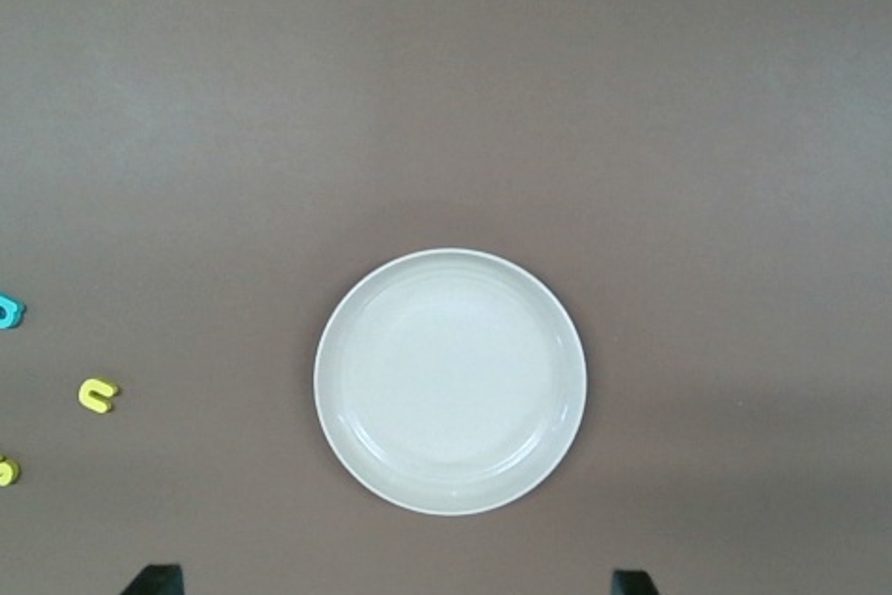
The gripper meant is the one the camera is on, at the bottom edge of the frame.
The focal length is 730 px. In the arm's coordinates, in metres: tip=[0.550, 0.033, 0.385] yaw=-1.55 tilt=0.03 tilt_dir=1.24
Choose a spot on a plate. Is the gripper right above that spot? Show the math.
Plate: at (449, 370)
Spot straight below the gripper: (446, 347)
Error right in the image ≈ 0.003 m
Error up in the image ≈ -0.017 m
Image right, in the arm's axes = (cos(yaw), sin(yaw)) = (cos(-1.55), sin(-1.55)) = (0.021, -1.000)
Image up, in the arm's axes = (-sin(yaw), cos(yaw)) = (1.000, 0.021)
Move = error right × image right + error up × image up = 0.003 × (0.021, -1.000) + (-0.017) × (1.000, 0.021) = (-0.017, -0.003) m
New position = tip + move = (0.550, 0.033) + (-0.017, -0.003) = (0.533, 0.030) m
Length of the move = √((-0.017)² + (-0.003)²) = 0.017 m
Lined up (within 0.02 m)? 0.017 < 0.02, so yes
